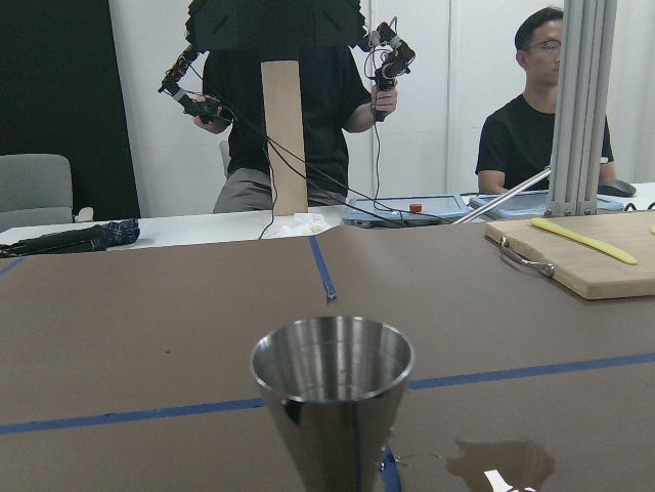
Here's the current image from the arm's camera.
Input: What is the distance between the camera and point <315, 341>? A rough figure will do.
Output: 16 cm
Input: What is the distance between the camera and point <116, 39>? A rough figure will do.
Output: 226 cm
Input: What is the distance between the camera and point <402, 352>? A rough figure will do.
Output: 14 cm
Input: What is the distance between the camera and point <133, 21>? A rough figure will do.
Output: 225 cm
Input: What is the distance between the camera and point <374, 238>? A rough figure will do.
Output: 67 cm
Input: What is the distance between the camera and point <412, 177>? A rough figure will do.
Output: 267 cm
